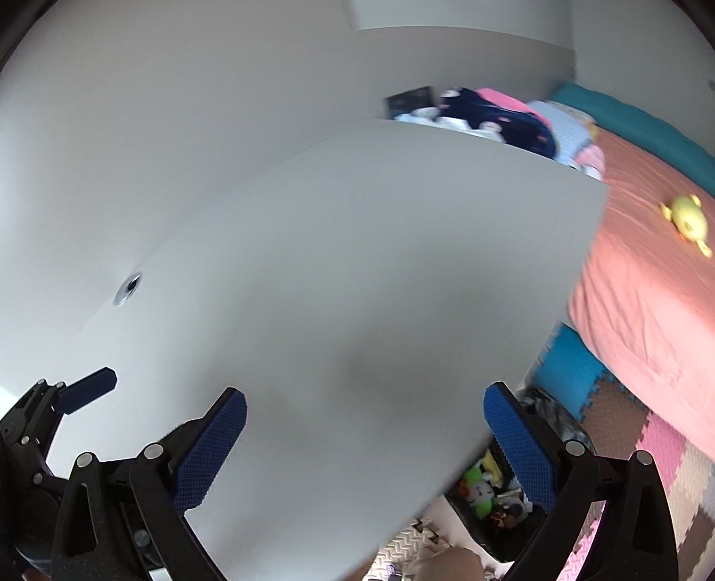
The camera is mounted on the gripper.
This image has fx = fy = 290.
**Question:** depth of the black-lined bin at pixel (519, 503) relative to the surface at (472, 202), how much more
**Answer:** 9.3 inches more distance.

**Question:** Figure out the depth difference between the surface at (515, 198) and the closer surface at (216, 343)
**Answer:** It's 1.8 inches deeper.

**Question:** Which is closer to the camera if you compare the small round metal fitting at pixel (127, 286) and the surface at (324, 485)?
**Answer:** The surface at (324, 485) is in front.

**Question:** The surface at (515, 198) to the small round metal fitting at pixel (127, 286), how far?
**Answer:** Somewhere around 21.9 inches.

